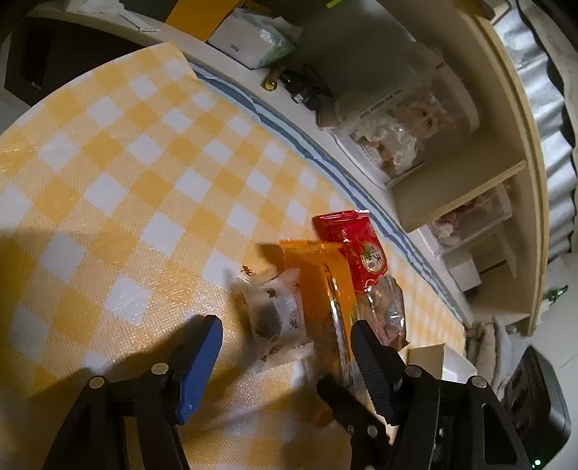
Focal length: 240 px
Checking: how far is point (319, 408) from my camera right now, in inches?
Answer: 6.1
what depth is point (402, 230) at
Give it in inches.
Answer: 14.3
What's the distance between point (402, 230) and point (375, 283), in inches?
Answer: 7.5
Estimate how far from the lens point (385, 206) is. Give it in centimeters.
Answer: 36.2
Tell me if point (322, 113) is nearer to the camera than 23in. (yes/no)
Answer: yes
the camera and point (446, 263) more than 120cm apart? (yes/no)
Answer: no
